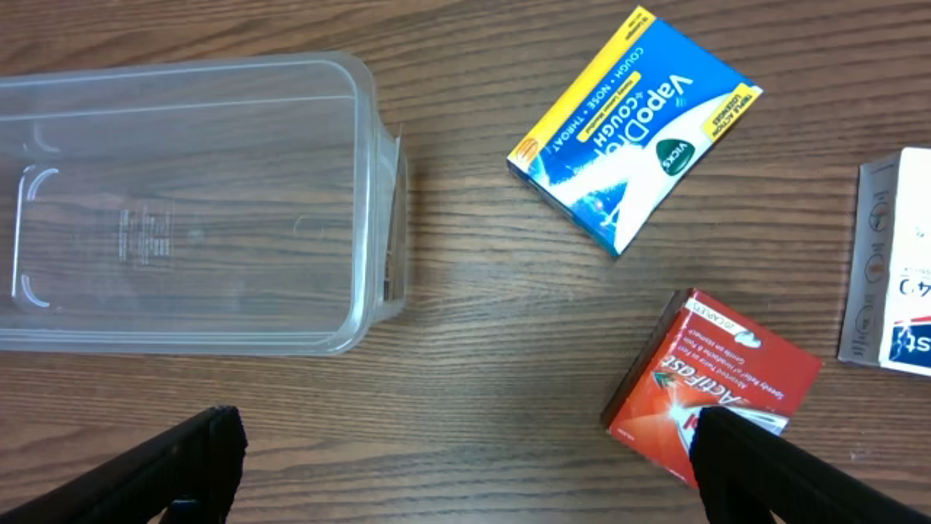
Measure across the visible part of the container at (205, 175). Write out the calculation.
Physical span ≈ 13.4 cm
Edges: (203, 61), (203, 352)
Apparent span = 352 - 61 = 291 px
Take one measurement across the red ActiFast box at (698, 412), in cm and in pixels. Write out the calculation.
Physical span ≈ 8.3 cm
Edges: (665, 468), (753, 323)
Apparent span = sqrt((753 - 665)^2 + (468 - 323)^2) = 170 px
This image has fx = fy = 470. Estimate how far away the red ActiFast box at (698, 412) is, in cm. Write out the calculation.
Depth = focal length * physical span / apparent span = 470 * 8.3 / 170 = 22.9 cm
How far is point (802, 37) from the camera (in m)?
0.27
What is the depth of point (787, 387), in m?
0.23
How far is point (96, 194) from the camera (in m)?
0.34
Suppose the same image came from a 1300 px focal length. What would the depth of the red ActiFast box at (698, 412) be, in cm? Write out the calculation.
Depth = focal length * physical span / apparent span = 1300 * 8.3 / 170 = 63.5 cm
